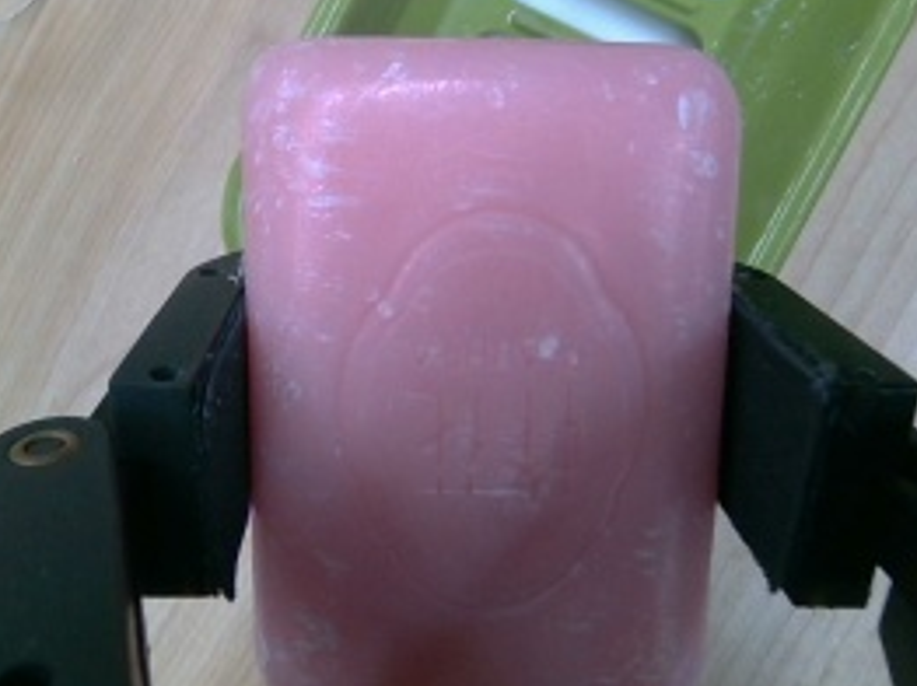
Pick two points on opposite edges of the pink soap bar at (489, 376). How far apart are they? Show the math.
Physical size ≈ 4.7 cm
Endpoints: (253, 376), (722, 376)
Size in the image = 722 − 253 = 469 px
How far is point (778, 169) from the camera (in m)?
0.13
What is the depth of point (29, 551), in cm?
5.5
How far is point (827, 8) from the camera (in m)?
0.14
